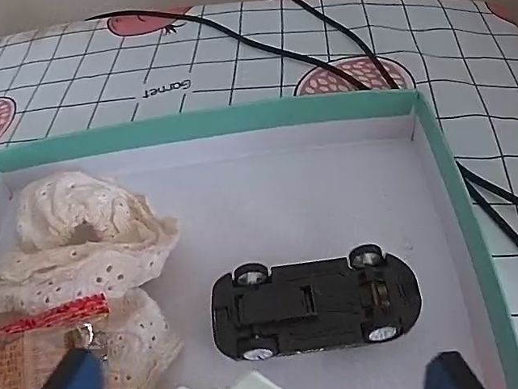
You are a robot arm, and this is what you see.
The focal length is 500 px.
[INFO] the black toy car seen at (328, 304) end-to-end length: 8 cm
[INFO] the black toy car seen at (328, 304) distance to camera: 17 cm
